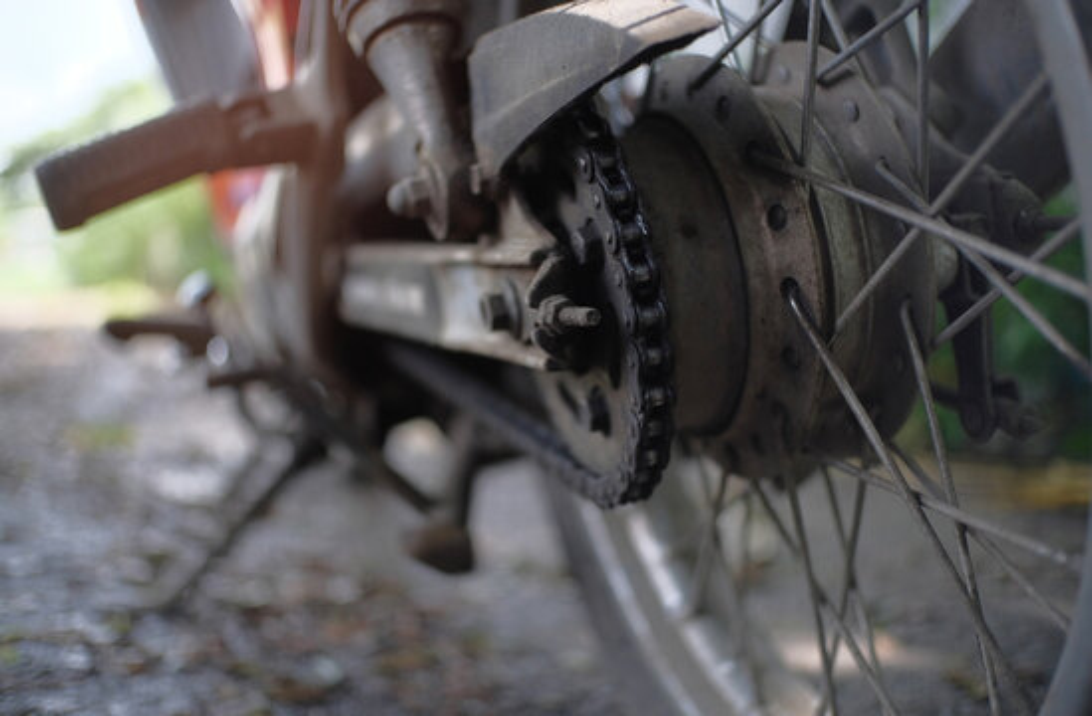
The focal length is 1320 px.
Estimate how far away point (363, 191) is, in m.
0.64
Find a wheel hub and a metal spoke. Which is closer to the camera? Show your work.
Wheel hub: pixel (774, 251), depth ≈ 45.2 cm
Metal spoke: pixel (929, 225), depth ≈ 40.5 cm
Comparison: 40.5 < 45.2
Closer to the camera: metal spoke
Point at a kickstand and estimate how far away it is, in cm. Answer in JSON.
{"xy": [235, 524], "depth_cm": 76.7}
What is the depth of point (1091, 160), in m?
0.35
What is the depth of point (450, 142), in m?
0.49
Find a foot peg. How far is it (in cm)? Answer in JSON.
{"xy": [174, 152], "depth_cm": 58.3}
